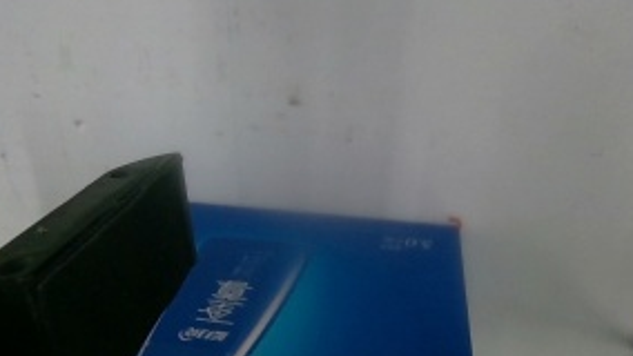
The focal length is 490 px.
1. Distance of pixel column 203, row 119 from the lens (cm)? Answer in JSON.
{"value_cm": 33.3}
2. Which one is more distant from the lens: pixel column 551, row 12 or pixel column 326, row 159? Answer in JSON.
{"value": "pixel column 326, row 159"}
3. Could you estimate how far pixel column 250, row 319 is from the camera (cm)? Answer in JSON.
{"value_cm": 24.6}
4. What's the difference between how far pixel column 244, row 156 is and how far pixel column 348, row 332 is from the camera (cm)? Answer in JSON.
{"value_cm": 10.1}
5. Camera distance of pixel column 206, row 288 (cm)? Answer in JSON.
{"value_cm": 26.8}
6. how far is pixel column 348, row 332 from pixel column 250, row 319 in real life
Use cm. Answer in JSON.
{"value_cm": 4.9}
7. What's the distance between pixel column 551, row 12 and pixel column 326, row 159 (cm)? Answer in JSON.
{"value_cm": 16.7}
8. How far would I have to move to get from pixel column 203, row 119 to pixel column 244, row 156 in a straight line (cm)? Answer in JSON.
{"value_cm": 3.6}
